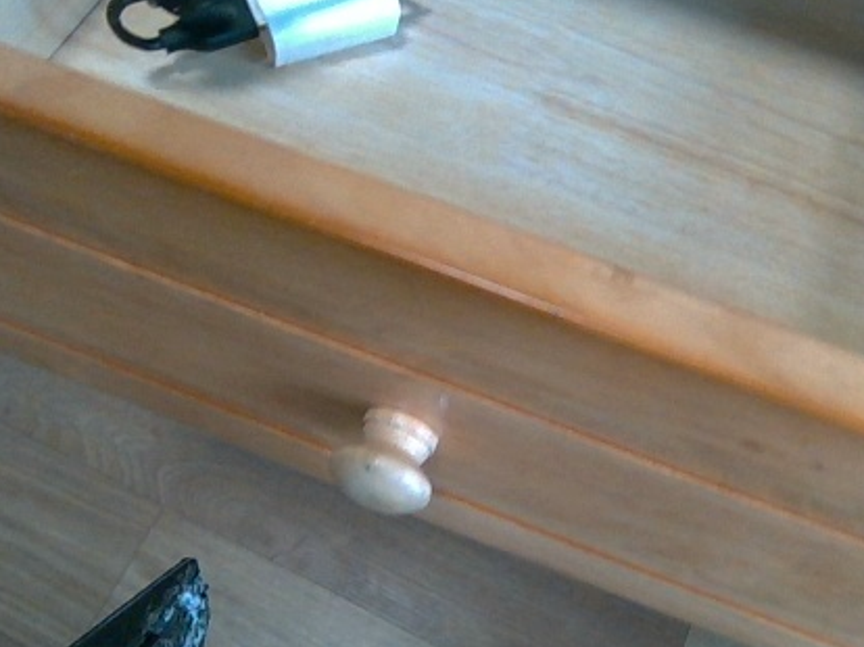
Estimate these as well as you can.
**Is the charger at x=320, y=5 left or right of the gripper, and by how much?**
5.7 cm to the left

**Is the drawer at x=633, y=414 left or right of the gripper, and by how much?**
2.2 cm to the right

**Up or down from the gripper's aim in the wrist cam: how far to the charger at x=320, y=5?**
4.4 cm up

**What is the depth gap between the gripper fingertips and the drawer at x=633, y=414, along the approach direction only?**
roughly 5.4 cm

